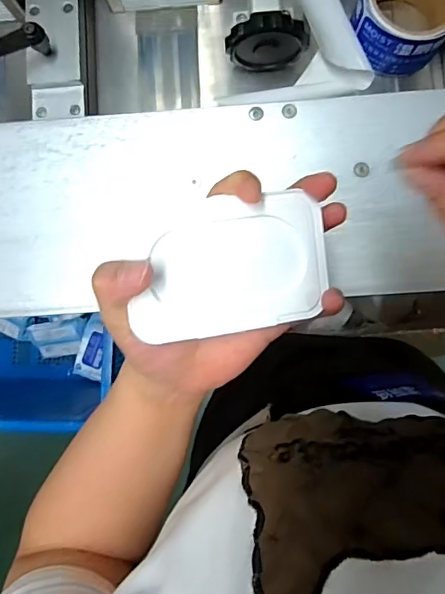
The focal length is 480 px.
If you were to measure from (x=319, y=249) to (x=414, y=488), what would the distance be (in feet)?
0.42

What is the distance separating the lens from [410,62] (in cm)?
44.7

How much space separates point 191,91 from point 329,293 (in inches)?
12.17

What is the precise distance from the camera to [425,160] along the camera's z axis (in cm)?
20.1

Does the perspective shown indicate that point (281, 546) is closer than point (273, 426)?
Yes

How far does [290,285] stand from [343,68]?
301 millimetres

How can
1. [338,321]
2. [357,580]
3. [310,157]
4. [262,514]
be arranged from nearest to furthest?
[357,580] → [262,514] → [310,157] → [338,321]

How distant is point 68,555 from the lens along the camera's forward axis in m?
0.35

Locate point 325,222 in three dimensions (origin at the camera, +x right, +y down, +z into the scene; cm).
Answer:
(5.9, -4.3, 27.2)

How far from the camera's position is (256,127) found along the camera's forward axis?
0.43 metres

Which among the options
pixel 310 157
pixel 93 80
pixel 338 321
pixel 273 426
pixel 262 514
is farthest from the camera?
pixel 338 321

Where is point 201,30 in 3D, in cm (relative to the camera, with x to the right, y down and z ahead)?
(-2.2, -27.4, 48.1)

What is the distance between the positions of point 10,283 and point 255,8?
0.33 m

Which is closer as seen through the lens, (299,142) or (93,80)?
(299,142)

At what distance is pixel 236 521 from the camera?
9.42 inches

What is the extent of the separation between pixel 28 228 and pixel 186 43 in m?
0.24

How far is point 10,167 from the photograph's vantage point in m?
0.43

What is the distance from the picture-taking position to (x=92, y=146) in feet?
1.43

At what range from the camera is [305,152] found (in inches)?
17.09

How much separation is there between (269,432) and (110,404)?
0.364ft

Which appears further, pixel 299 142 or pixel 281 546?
pixel 299 142

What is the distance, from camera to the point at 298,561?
22.0 centimetres

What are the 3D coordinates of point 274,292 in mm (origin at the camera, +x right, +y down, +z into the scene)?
(29, -3, 272)
